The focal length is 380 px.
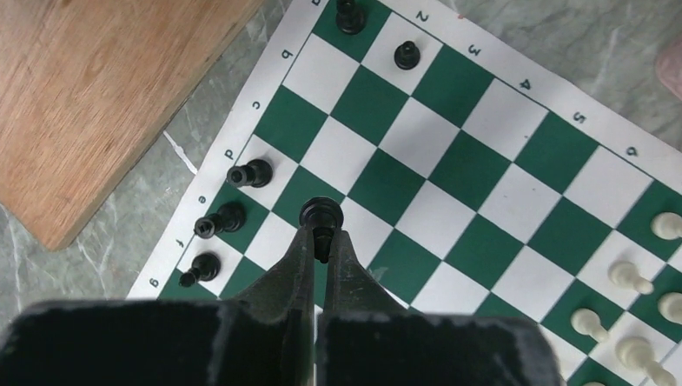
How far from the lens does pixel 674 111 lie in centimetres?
21.4

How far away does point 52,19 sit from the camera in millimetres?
244

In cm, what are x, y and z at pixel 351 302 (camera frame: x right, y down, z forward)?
(0.2, 2.3, 7.8)

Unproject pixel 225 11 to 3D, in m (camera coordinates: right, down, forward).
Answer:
(-0.071, -0.111, 0.229)

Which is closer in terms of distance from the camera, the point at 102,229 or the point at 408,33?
the point at 408,33

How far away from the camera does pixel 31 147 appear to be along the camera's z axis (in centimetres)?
25.8

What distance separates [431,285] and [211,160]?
16.7cm

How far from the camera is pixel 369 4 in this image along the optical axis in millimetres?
228

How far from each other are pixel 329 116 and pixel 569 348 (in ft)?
0.699

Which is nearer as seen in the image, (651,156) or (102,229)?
(651,156)

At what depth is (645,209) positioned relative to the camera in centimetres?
22.1

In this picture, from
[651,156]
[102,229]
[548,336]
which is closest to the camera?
[651,156]

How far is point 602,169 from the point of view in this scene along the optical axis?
0.726ft

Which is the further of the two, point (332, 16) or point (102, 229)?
point (102, 229)

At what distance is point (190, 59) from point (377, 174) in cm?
13.8

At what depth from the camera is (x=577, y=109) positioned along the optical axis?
0.219 metres

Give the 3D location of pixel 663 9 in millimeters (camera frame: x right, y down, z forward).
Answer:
(182, -104, 208)

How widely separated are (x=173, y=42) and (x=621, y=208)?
0.294m

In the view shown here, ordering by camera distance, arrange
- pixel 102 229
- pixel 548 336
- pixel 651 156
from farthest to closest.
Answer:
pixel 102 229
pixel 548 336
pixel 651 156

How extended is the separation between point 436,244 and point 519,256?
0.052m

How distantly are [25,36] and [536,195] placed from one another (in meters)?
0.346

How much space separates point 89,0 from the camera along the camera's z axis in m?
0.239

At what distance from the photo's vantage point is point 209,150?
0.826 feet
